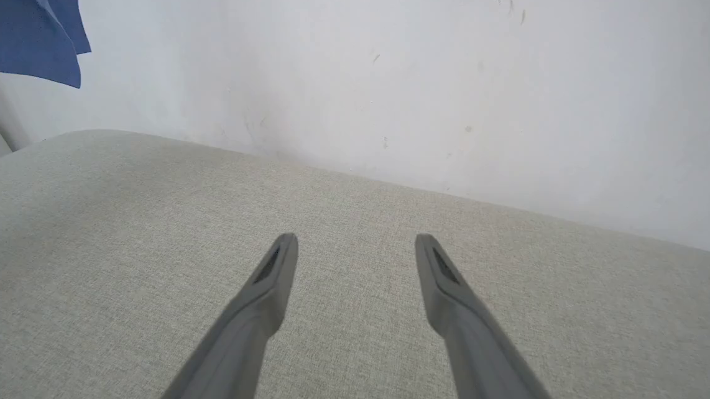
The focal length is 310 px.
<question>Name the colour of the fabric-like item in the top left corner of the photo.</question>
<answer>Blue</answer>
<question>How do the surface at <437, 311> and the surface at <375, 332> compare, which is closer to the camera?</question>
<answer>The surface at <437, 311></answer>
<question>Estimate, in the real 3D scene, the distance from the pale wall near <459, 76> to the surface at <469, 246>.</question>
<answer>252 millimetres</answer>
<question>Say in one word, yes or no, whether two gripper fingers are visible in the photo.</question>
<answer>Yes</answer>
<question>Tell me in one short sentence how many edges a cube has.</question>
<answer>A cube has twelve edges.</answer>
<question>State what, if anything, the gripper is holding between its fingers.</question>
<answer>The gripper isn't holding anything.</answer>
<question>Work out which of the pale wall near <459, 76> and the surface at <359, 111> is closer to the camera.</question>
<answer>The pale wall near <459, 76></answer>
